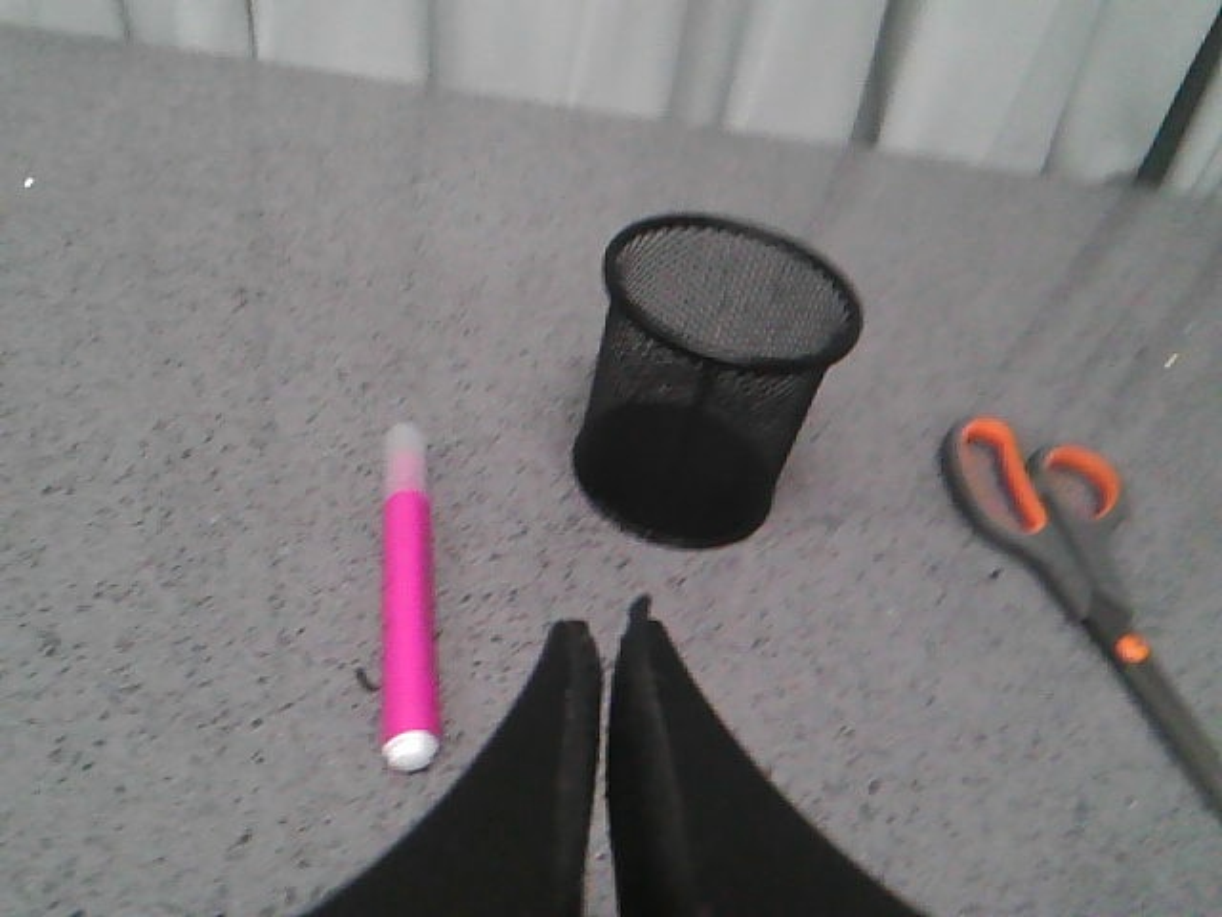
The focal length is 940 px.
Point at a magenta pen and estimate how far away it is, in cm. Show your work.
Position in the image: (407, 604)
Endpoints: (382, 597), (434, 597)
Size in pixels = 434 - 382 = 52 px
Physical size ≈ 1.6 cm
Distance from the camera = focal length * physical size / size in pixels = 940 * 1.6 / 52 = 28.9 cm
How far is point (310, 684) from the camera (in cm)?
28.5
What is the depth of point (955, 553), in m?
0.377
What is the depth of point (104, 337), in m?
0.372
